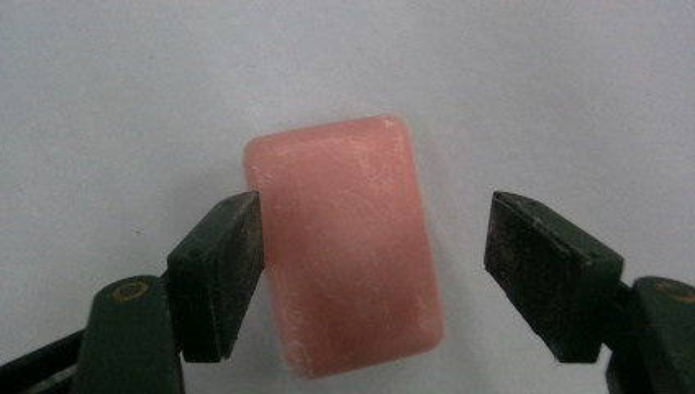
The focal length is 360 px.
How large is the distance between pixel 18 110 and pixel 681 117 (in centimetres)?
25.1

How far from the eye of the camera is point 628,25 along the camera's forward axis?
0.143 m

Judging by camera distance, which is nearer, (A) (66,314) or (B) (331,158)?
(B) (331,158)

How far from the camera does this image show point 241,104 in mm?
130

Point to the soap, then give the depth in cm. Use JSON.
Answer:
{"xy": [348, 242], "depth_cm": 10.4}

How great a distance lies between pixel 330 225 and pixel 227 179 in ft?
0.159

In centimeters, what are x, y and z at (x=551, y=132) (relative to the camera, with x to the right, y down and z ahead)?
(8.0, -2.5, 13.9)

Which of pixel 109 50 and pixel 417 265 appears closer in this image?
pixel 417 265

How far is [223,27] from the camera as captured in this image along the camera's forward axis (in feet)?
0.428

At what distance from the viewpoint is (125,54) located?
12.8cm

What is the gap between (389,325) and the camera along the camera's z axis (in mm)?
105

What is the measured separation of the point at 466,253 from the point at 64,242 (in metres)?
0.145

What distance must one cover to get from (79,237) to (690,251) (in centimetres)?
23.4

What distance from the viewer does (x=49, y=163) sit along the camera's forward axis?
125 millimetres

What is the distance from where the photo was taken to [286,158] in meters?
0.103

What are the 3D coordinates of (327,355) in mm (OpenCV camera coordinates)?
(-6, 46, 104)

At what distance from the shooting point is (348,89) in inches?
5.24
